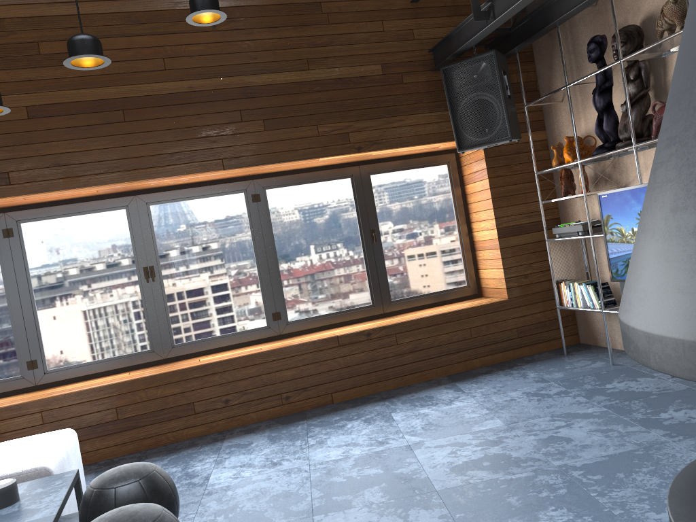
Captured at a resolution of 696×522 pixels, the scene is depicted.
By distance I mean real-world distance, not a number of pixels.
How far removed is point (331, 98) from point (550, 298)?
8.53ft

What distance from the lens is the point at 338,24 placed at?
193 inches

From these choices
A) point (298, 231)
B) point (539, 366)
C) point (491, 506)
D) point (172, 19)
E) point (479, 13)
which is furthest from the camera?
point (298, 231)

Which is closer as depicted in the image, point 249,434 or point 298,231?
point 249,434

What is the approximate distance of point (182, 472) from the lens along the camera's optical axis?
378 cm

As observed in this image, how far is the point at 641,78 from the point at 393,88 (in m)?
1.87

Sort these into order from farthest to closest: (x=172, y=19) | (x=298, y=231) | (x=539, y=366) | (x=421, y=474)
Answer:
1. (x=298, y=231)
2. (x=539, y=366)
3. (x=172, y=19)
4. (x=421, y=474)

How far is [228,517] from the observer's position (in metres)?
2.99

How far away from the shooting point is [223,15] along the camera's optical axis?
3133 mm

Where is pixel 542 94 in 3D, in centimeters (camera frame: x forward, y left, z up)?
(539, -174, 147)

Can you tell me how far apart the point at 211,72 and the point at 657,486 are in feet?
12.9

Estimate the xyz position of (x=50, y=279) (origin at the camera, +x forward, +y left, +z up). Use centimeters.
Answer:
(469, 231, -15)

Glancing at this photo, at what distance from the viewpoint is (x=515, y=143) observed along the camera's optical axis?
17.5 ft

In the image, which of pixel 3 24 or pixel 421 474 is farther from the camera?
pixel 3 24

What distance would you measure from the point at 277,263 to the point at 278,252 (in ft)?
0.31

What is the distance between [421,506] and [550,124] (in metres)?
3.78

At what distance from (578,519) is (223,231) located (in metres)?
3.55

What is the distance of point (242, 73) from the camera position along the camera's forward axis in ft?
15.3

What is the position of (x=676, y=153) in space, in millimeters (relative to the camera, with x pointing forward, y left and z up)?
(1332, -726, 234)

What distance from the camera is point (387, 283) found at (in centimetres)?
546

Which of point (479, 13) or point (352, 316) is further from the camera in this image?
point (352, 316)

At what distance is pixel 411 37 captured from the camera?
5.08m

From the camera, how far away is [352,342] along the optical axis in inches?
192
